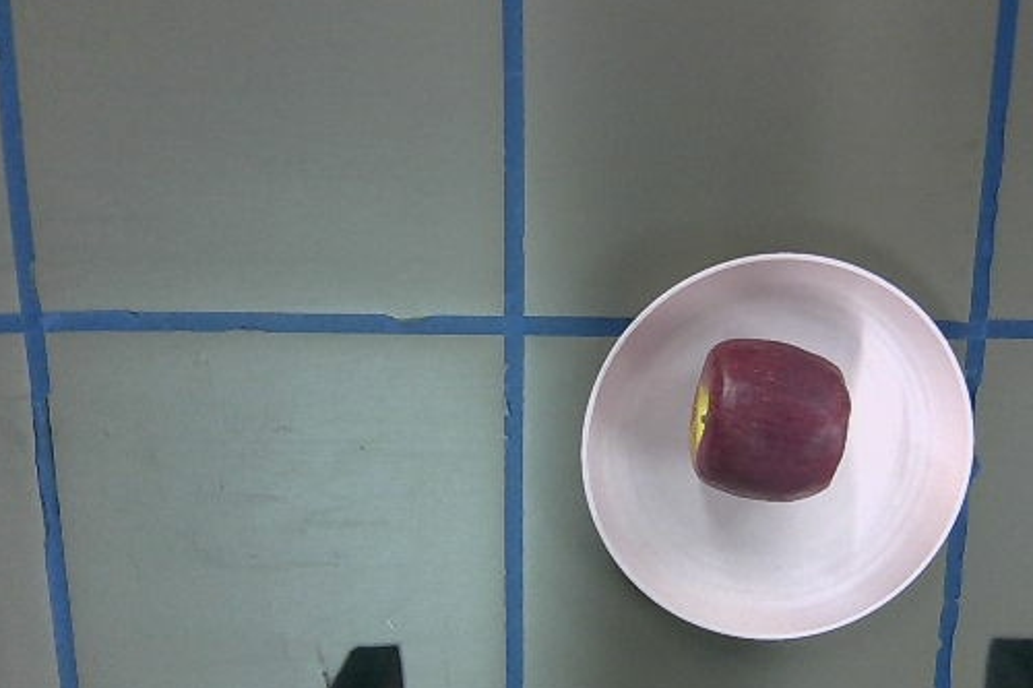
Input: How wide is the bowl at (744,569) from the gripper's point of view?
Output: 19.8 cm
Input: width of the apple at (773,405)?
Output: 7.3 cm
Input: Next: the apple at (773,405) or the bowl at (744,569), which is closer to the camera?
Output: the apple
